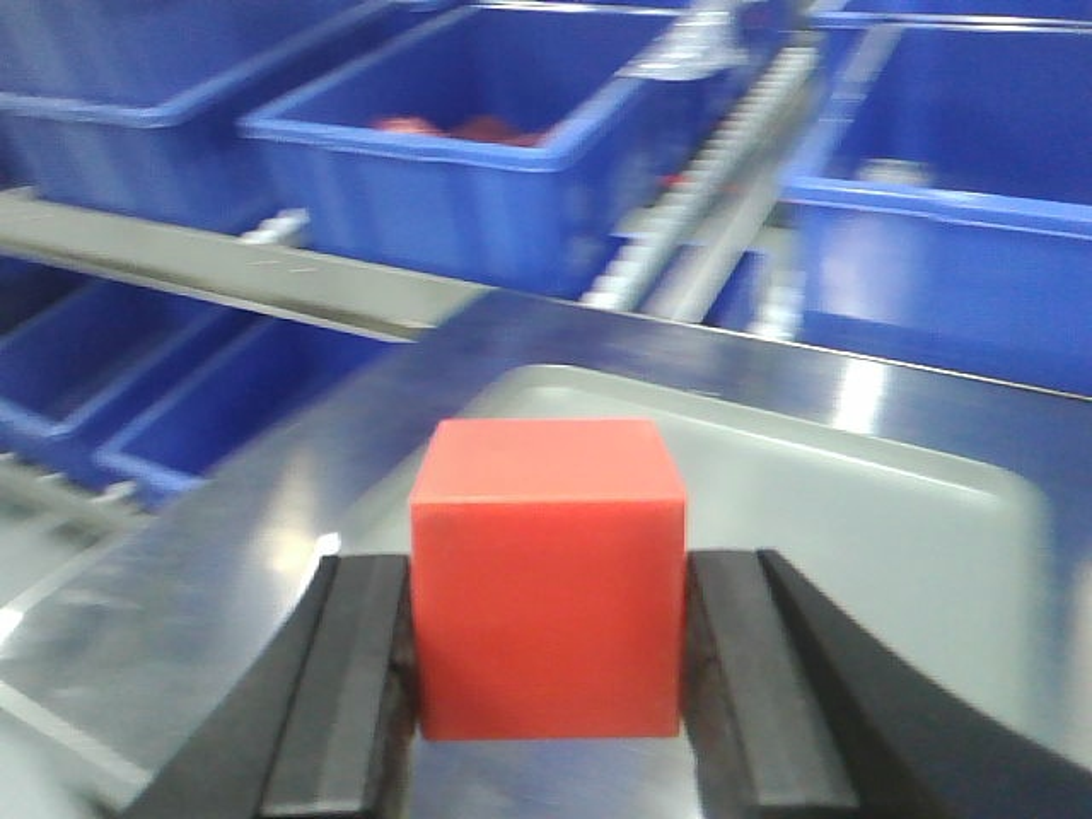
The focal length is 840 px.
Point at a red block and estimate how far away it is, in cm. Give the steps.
Pixel: (548, 572)
Opposite edges: (412, 579), (683, 579)
Apparent span = 683 - 412 = 271 px
Real span ≈ 3.4 cm
Depth = focal length * real span / apparent span = 840 * 3.4 / 271 = 10.5 cm
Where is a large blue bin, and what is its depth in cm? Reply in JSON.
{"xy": [942, 171], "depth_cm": 97.9}
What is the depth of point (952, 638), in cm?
41.3
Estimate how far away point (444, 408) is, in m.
0.611
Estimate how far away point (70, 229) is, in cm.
103.1
